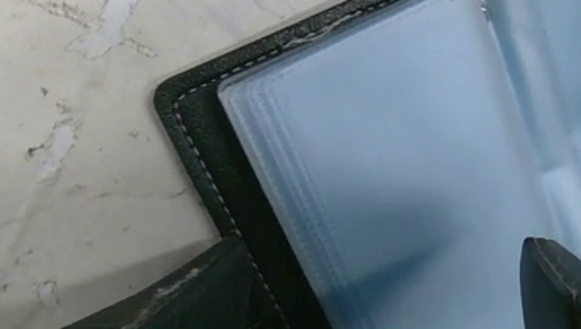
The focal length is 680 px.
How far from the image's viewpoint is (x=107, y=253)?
152mm

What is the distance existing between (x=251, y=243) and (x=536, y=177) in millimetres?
75

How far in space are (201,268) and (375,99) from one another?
55 millimetres

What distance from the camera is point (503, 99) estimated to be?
0.163 metres

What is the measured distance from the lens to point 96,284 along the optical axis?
15.3 centimetres

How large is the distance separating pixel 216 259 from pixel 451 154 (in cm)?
6.3

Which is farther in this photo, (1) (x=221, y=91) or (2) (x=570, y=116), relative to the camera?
(2) (x=570, y=116)

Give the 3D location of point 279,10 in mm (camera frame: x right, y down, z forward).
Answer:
(-2, -34, 152)

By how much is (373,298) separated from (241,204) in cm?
3.9

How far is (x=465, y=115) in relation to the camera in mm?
160

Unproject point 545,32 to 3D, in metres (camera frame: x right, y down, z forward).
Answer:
(0.063, -0.033, 0.161)

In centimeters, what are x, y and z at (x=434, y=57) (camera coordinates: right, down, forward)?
(3.4, -2.5, 15.5)

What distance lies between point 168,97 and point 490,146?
77 mm

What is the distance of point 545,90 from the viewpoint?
6.50 inches

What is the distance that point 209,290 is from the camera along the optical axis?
0.122m

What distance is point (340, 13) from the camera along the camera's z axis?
0.154 meters

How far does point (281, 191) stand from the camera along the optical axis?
0.495ft

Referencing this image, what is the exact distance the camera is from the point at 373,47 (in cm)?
15.0

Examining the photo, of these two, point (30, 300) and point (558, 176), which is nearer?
point (30, 300)
